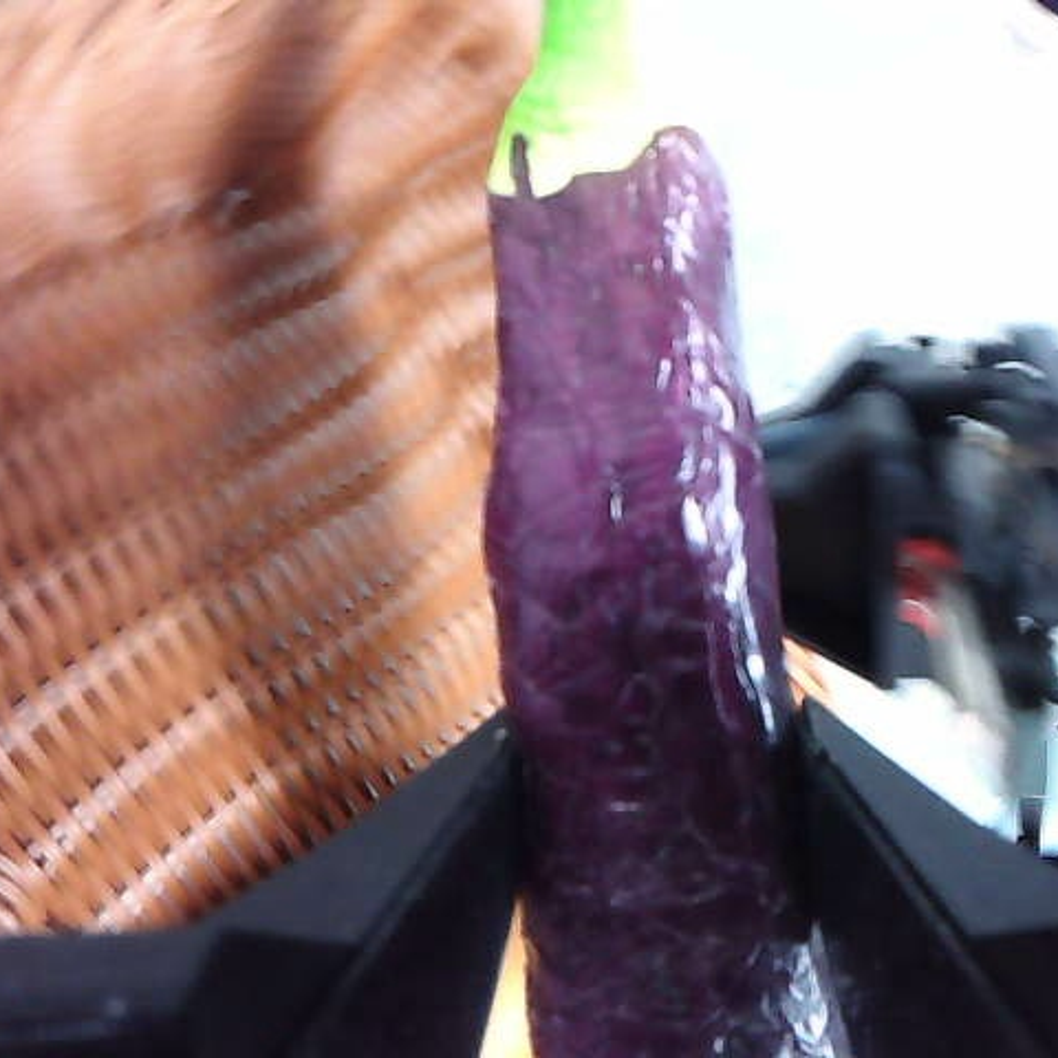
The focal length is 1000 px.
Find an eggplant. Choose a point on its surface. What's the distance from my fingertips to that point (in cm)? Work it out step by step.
Where the fingertips would meet: pixel (661, 733), depth ~ 13.3 cm
Eggplant: pixel (635, 640), depth ~ 10.6 cm
Forward = object depth - fingertip depth = 10.6 - 13.3 = -2.7 cm
Right of the fingertips ~ -0.3 cm
Down from the fingertips ~ -1.5 cm
Total distance = sqrt(forward**2 + right**2 + down**2) = sqrt((-2.7)**2 + (-0.3)**2 + (-1.5)**2) = 3.1 cm
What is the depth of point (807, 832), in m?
0.09
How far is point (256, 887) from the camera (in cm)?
7.7
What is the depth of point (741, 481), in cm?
10.9
